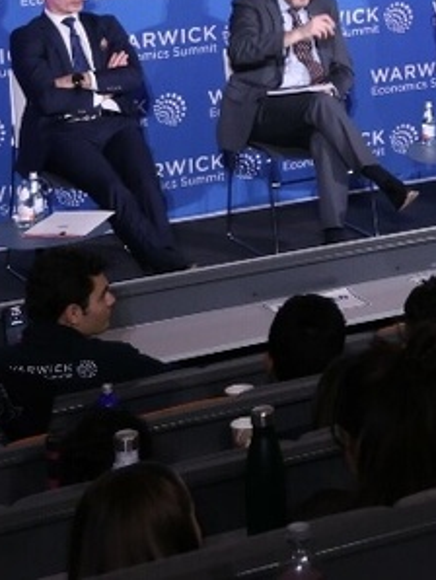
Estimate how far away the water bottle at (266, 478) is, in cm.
303.9
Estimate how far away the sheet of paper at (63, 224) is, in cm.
591.8
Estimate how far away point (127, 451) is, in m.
3.03
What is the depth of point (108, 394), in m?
3.81
